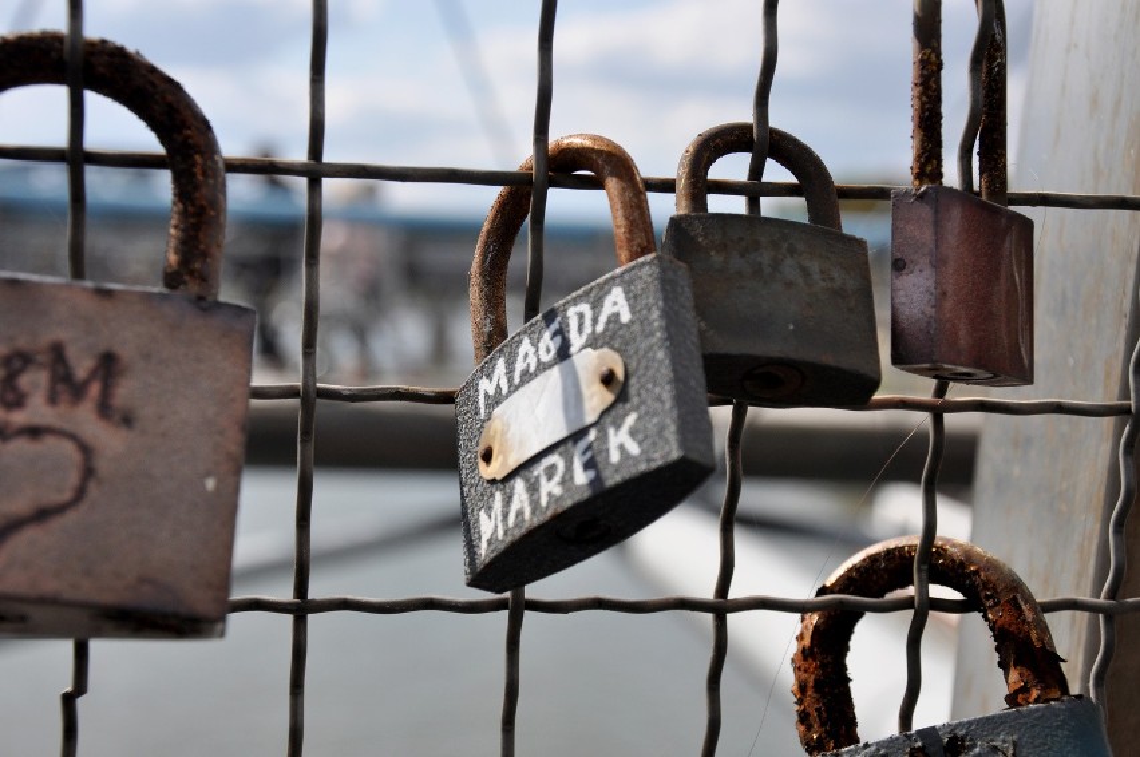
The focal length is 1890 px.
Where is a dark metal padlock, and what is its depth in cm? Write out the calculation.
Pixel: (580, 392)
Edges: (543, 577), (620, 147)
Span in the image = √((620 − 543)² + (577 − 147)²) = 437 px
True span ≈ 7.8 cm
Depth = focal length × true span / span in the image = 1890 × 7.8 / 437 = 33.7 cm
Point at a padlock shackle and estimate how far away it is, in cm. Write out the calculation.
Pixel: (518, 211)
Edges: (472, 302), (630, 158)
Span in the image = √((630 − 472)² + (302 − 158)²) = 214 px
True span ≈ 4.3 cm
Depth = focal length × true span / span in the image = 1890 × 4.3 / 214 = 38.0 cm
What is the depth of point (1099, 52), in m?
0.502
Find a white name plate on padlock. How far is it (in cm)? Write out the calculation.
Pixel: (549, 409)
Edges: (479, 463), (620, 357)
Span in the image = √((620 − 479)² + (463 − 357)²) = 176 px
True span ≈ 3.2 cm
Depth = focal length × true span / span in the image = 1890 × 3.2 / 176 = 34.4 cm
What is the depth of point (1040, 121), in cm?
54.0
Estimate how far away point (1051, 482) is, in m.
0.537
